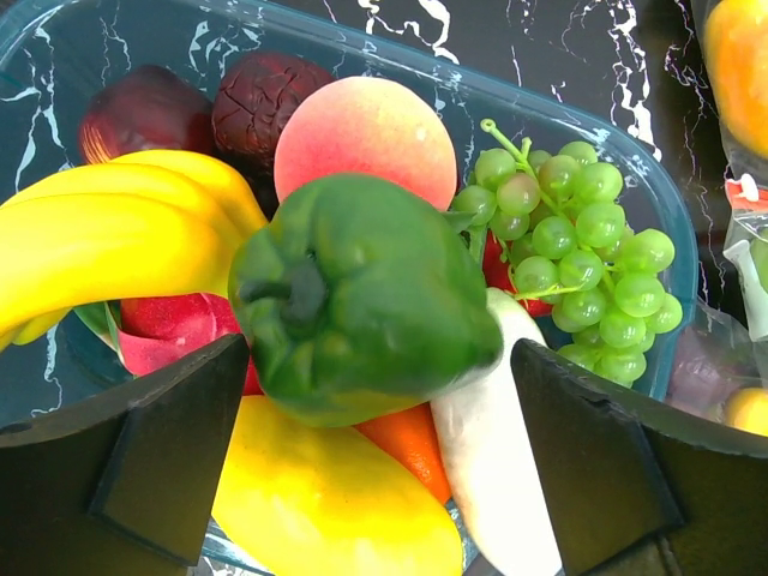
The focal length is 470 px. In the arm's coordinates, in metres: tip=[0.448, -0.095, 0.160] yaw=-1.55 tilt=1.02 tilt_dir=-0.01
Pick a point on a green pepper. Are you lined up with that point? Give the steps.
Green pepper: at (361, 294)
Going straight down, the gripper lands at: (379, 353)
Offset right in the image ≈ -0.006 m
Offset up in the image ≈ 0.014 m
Image right, in the arm's axes = (cos(yaw), sin(yaw)) = (cos(-1.55), sin(-1.55)) = (0.021, -1.000)
Image up, in the arm's axes = (-sin(yaw), cos(yaw)) = (1.000, 0.021)
Move = offset right * image right + offset up * image up = -0.006 * (0.021, -1.000) + 0.014 * (1.000, 0.021) = (0.014, 0.006) m
Goal = tip + move = (0.448, -0.095) + (0.014, 0.006) = (0.462, -0.089) m
Distance to move = sqrt(0.014^2 + 0.006^2) = 0.015 m
Lined up (within 0.02 m)? 0.015 < 0.02, so yes
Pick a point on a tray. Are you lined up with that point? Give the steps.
Tray: at (564, 111)
Going straight down, the gripper lands at: (379, 353)
Offset right in the image ≈ 0.092 m
Offset up in the image ≈ 0.119 m
Image right, in the arm's axes = (cos(yaw), sin(yaw)) = (cos(-1.55), sin(-1.55)) = (0.021, -1.000)
Image up, in the arm's axes = (-sin(yaw), cos(yaw)) = (1.000, 0.021)
Move = offset right * image right + offset up * image up = 0.092 * (0.021, -1.000) + 0.119 * (1.000, 0.021) = (0.121, -0.090) m
Goal = tip + move = (0.448, -0.095) + (0.121, -0.090) = (0.569, -0.185) m
Distance to move = sqrt(0.121^2 + (-0.090)^2) = 0.151 m
Lined up (within 0.02 m)? 0.151 >= 0.02, so no
